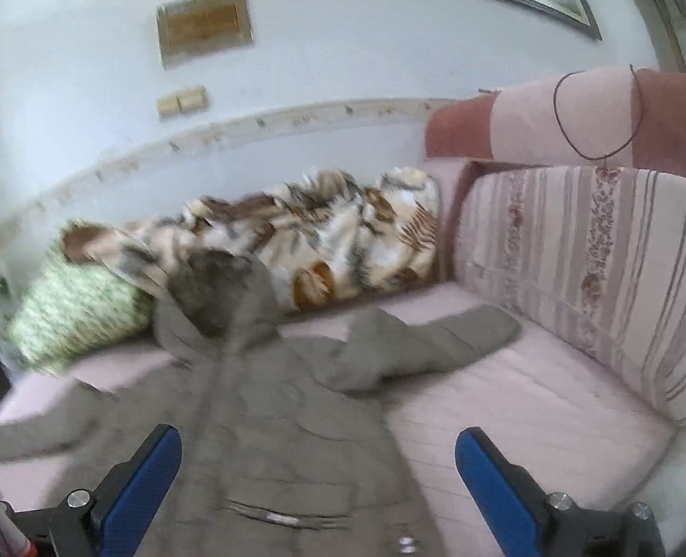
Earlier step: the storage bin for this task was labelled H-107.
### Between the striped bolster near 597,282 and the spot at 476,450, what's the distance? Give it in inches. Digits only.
20.5

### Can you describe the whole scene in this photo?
A greyish hooded garment is spread out on a pale pink padded surface, with a patterned blanket and a green and white pillow behind it. Striped cushions are on the right, and a pale wall with a decorative border is in the background. Parts of a gripper show at the bottom.

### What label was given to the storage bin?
H-107

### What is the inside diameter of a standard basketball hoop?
18 inches (about 46 cm)

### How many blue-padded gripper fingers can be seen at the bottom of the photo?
There are two blue-padded gripper fingers.

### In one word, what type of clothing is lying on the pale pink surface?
Jacket

